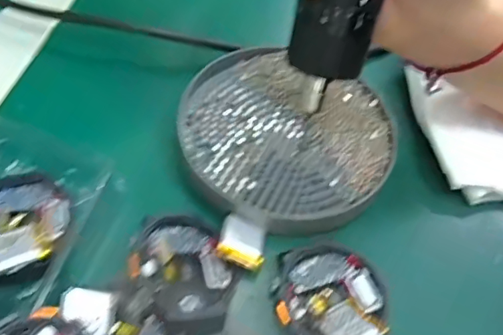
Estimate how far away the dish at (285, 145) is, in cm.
27.6
